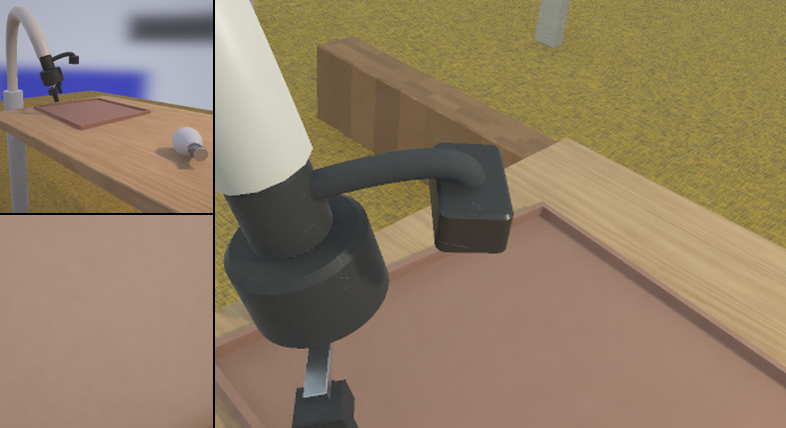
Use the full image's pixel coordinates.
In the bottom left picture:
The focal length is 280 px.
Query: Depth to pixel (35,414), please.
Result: 16.5 centimetres
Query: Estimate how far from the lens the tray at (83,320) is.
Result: 16.5 centimetres
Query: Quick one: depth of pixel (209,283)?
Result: 16.2 centimetres
